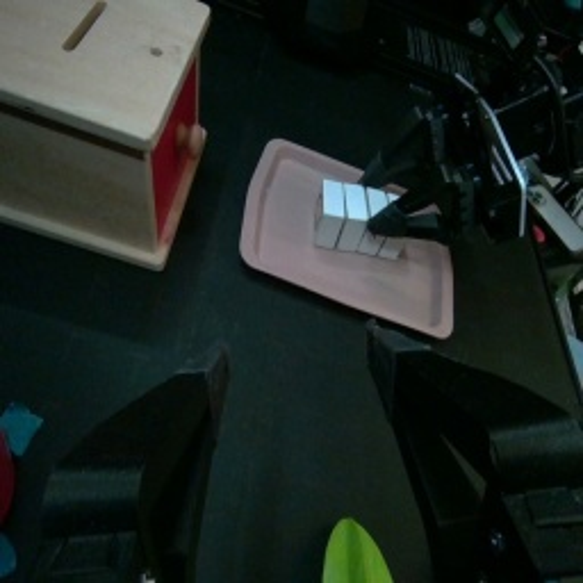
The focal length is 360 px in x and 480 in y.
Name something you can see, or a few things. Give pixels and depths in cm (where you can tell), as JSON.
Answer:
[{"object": "plate", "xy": [285, 217], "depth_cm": 38.1}, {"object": "roll", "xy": [358, 217]}]

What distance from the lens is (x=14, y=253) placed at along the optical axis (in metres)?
0.295

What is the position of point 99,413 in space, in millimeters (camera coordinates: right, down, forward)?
(-141, 65, 258)

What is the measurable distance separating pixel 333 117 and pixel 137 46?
28.0cm

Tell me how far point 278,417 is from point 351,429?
0.062m

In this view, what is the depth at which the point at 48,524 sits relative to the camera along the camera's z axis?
0.068 meters

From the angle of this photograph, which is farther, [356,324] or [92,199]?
[356,324]

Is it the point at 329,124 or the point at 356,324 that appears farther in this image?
the point at 329,124

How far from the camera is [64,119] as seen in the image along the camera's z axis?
0.228 metres

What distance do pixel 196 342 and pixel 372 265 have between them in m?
0.192

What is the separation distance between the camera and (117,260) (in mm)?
314

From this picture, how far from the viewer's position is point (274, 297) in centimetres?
33.6

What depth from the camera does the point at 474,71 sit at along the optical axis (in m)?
0.647

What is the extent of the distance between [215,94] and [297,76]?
0.418 ft

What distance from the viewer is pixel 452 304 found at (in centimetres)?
37.4

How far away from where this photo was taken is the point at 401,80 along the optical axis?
57.2cm

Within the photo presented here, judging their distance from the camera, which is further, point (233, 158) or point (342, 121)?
point (342, 121)

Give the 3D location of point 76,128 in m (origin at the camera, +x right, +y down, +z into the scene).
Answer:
(-0.144, -0.083, 0.235)
